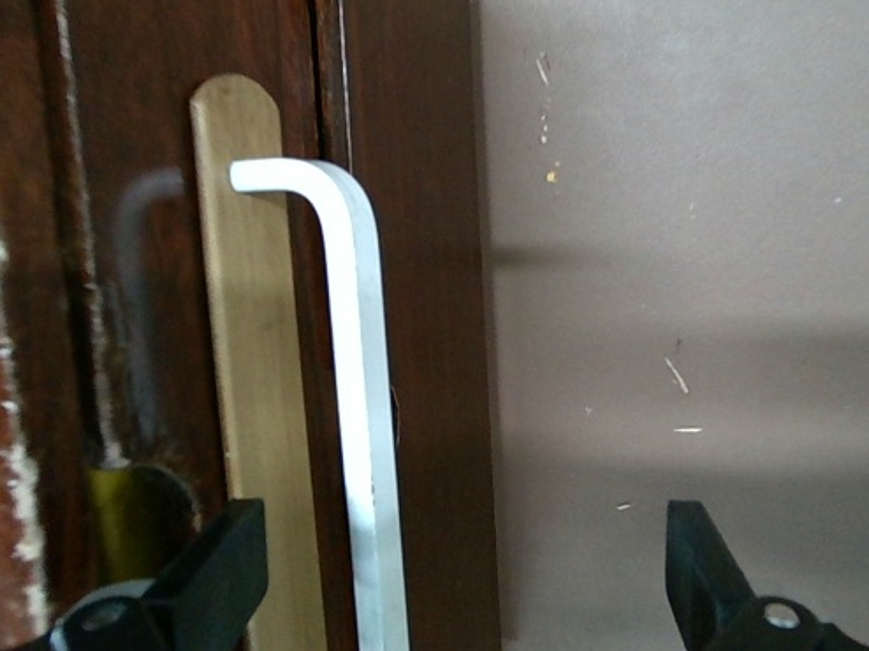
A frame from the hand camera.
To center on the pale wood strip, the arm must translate left.
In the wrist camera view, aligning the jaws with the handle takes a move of 2cm left and 4cm up.
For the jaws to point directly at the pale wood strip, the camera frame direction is up.
